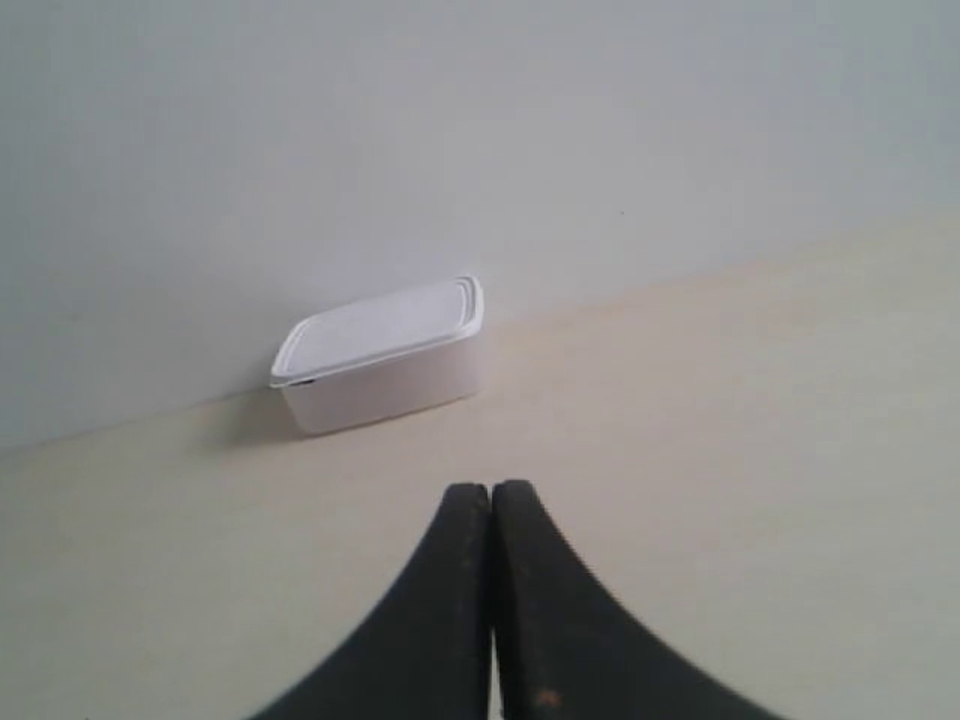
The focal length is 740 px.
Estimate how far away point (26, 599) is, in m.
0.544
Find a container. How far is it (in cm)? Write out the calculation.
Location: (387, 356)
Opposite edges: (270, 385), (480, 333)
Apparent size = sqrt((480 - 270)**2 + (385 - 333)**2) = 216 px
Physical size ~ 18.2 cm
Depth = focal length * physical size / apparent size = 740 * 18.2 / 216 = 62.4 cm
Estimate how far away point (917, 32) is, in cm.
62.5
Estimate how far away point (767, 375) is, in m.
0.539
